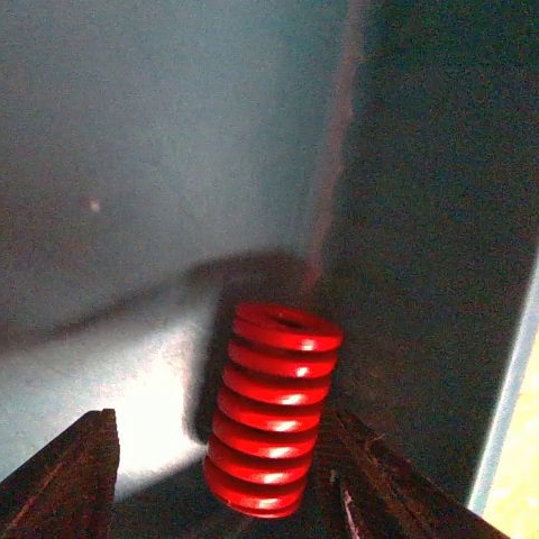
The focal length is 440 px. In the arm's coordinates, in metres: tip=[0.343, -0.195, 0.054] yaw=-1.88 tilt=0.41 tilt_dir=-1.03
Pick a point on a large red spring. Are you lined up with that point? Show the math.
Large red spring: pixel (281, 348)
Spot straight below the gripper: (183, 372)
Offset right in the picture ≈ 0.020 m
Offset up in the picture ≈ 0.013 m
Picture right, in the arm's axes = (cos(yaw), sin(yaw)) = (cos(-1.88), sin(-1.88)) = (-0.304, -0.953)
Picture up, in the arm's axes = (-sin(yaw), cos(yaw)) = (0.953, -0.304)
Move = offset right × picture right + offset up × picture up = 0.020 × (-0.304, -0.953) + 0.013 × (0.953, -0.304) = (0.006, -0.023) m
New position = tip + move = (0.343, -0.195) + (0.006, -0.023) = (0.349, -0.218) m
Distance to move = √(0.006² + (-0.023)²) = 0.024 m
Lined up (within 0.02 m)? 0.024 ≥ 0.02, so no
